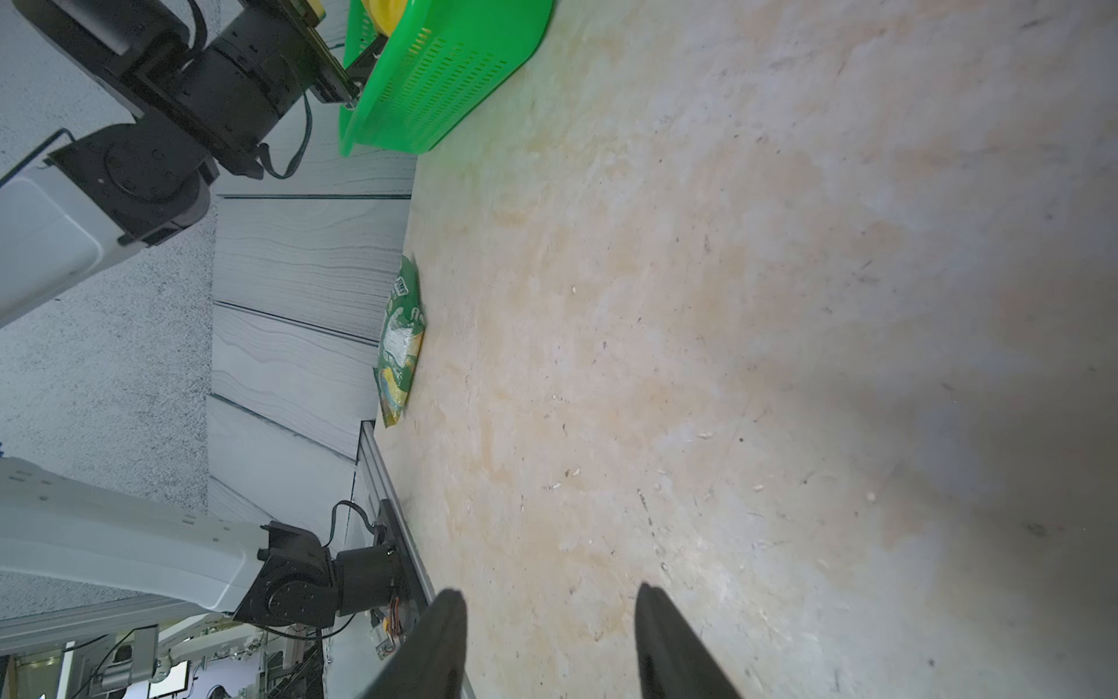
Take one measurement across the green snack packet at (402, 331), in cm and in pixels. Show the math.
Actual span ≈ 19.3 cm
Edge pixels: (385, 424), (415, 267)
Span in the image = √((415 − 385)² + (424 − 267)²) = 160 px
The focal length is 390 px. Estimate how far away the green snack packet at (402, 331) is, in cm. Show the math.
Distance = focal length × actual span / span in the image = 390 × 19.3 / 160 = 47.0 cm
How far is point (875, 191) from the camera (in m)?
0.122
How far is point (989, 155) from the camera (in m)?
0.103
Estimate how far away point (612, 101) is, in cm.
22.9
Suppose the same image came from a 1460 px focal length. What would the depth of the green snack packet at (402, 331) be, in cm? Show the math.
Distance = focal length × actual span / span in the image = 1460 × 19.3 / 160 = 176.1 cm
